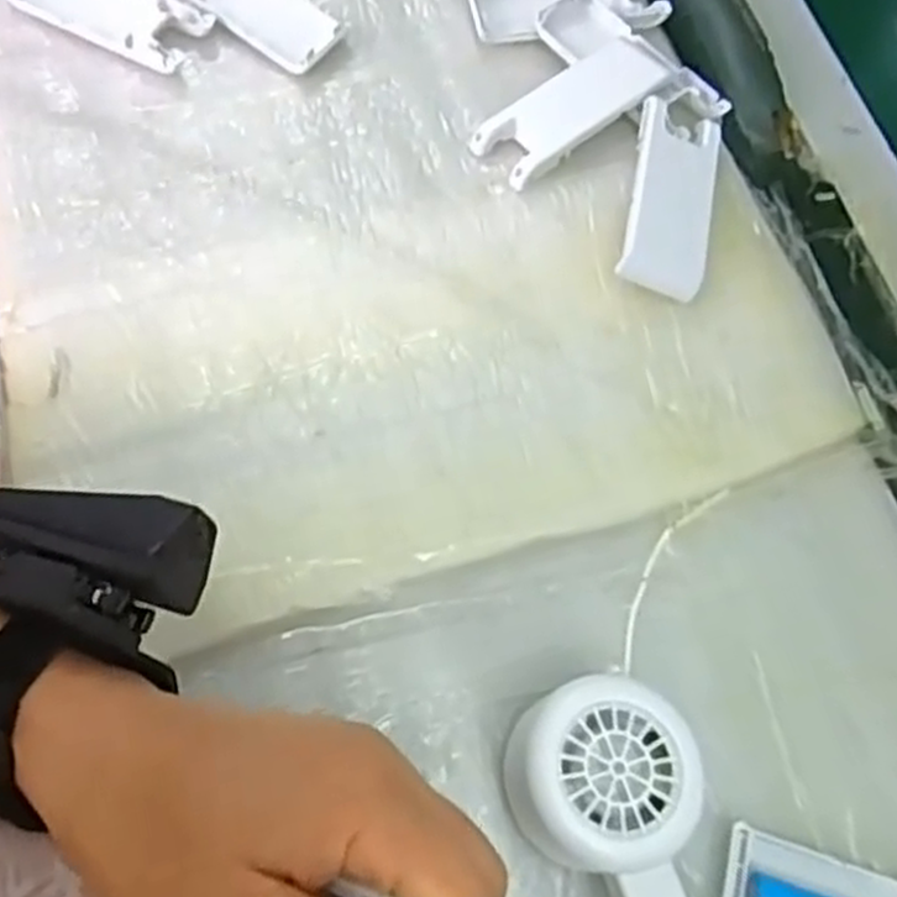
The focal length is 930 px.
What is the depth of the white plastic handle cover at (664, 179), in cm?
43.8
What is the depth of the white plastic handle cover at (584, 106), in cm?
46.0
